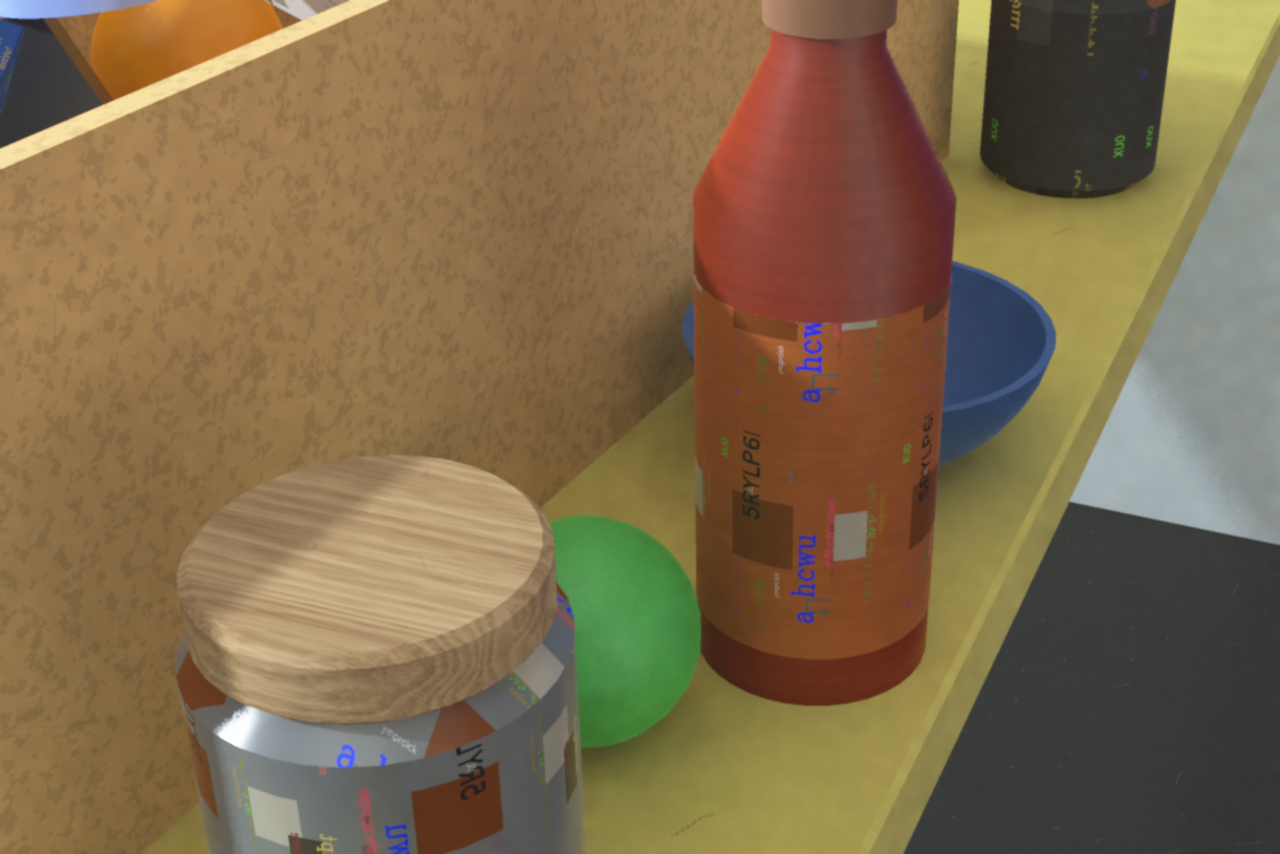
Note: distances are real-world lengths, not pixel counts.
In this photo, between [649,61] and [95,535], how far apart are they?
238 millimetres

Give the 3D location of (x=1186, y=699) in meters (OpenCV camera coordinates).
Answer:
(0.553, 0.276, 1.836)

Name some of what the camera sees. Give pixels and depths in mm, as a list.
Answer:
- jar [381, 666]: 294 mm

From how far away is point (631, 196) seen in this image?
554 millimetres

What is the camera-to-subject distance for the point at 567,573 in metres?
0.424

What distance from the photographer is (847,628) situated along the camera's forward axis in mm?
453

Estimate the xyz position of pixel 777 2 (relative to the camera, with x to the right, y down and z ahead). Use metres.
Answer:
(0.030, -0.093, 0.396)

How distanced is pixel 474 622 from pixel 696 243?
153mm

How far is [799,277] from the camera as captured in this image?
1.331ft

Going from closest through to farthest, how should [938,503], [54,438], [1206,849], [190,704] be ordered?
1. [190,704]
2. [54,438]
3. [938,503]
4. [1206,849]

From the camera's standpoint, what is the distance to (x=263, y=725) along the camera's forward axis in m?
0.304

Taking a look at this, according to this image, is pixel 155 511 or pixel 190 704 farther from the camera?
pixel 155 511

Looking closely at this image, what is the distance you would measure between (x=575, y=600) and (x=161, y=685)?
97mm

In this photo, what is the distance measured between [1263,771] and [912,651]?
139.9cm

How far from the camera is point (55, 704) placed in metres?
0.387

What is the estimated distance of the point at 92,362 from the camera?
372mm

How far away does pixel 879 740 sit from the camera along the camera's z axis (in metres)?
0.453
